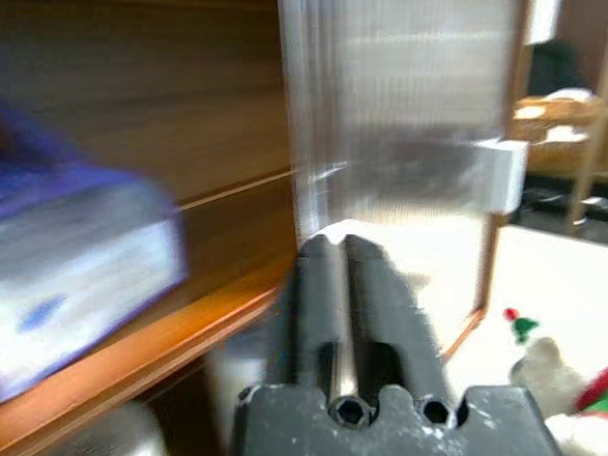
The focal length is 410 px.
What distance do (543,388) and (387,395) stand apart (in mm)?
283

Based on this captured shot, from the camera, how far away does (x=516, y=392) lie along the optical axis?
6.0 cm

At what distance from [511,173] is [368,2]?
225 mm

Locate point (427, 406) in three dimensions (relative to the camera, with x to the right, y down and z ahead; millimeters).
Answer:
(19, 28, 63)

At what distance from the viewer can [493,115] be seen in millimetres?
300

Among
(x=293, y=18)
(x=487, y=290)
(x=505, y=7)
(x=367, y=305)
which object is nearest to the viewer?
(x=367, y=305)

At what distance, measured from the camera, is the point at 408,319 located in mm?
74

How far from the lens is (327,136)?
0.161 metres

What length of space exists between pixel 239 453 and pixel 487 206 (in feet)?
1.071

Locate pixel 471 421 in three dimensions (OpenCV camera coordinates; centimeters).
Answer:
(2.4, 2.8, 5.7)

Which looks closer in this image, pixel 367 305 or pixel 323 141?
pixel 367 305

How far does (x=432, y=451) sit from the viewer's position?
0.053 meters

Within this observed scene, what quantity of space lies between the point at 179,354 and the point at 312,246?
0.094 metres

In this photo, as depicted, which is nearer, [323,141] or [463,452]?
[463,452]

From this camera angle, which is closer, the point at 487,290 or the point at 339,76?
the point at 339,76

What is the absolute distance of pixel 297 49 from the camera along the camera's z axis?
149 millimetres

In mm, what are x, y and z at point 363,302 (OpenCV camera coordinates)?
(11, 14, 77)

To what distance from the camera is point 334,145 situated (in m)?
0.163

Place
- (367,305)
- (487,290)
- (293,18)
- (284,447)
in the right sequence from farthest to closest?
1. (487,290)
2. (293,18)
3. (367,305)
4. (284,447)

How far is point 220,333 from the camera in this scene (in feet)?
0.569

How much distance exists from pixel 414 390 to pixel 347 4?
0.152 m

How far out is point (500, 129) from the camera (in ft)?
1.059

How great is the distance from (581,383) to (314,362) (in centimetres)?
27.7
